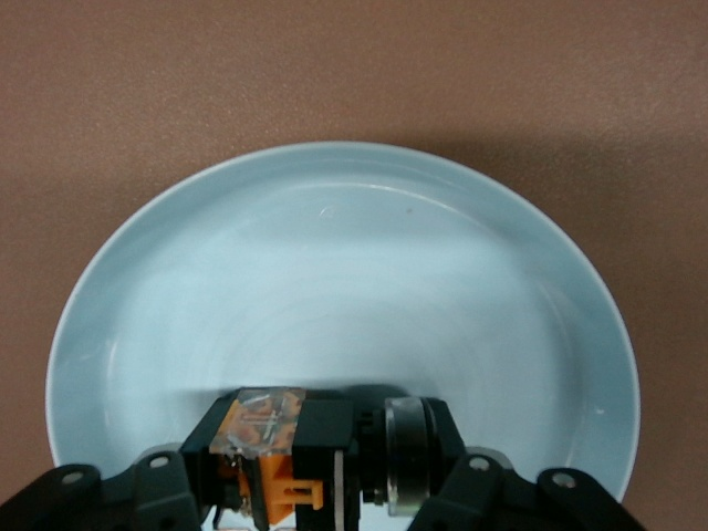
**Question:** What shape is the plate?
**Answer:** Round

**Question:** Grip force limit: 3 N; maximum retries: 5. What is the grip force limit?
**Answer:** 3 N

**Question:** If I'm looking through this camera, how far away is the spot at <41, 121>? Round it.
**Answer:** 13 cm.

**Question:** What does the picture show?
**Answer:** A pale blue plate lies on a brown surface, with black and orange gripper parts at the bottom edge of the view.

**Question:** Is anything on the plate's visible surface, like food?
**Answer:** No food visible

